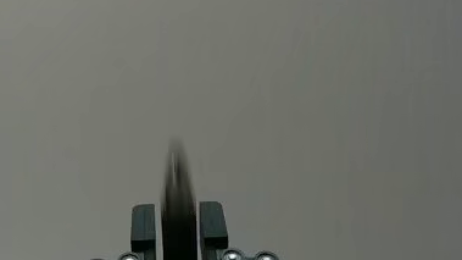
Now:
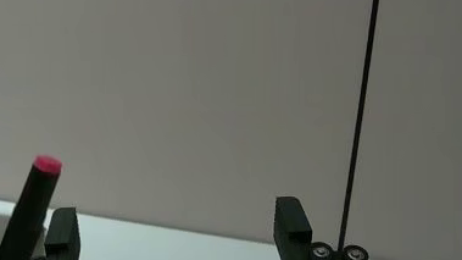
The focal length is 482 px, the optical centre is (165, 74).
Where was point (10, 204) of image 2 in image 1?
out of view
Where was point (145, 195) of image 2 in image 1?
out of view
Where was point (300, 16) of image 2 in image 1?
out of view
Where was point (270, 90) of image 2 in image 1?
out of view
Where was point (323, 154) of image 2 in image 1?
out of view
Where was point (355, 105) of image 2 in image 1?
out of view
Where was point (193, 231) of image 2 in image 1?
out of view
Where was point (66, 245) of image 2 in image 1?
on the gripper
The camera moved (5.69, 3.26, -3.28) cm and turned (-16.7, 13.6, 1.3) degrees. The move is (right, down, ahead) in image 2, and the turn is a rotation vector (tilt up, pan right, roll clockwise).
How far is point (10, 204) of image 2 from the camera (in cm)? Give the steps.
Same point in image 1: out of view, so can't triangulate
Depth ≈ 47.9 cm
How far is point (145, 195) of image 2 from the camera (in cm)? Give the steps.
Same point in image 1: out of view, so can't triangulate
Depth ≈ 43.6 cm
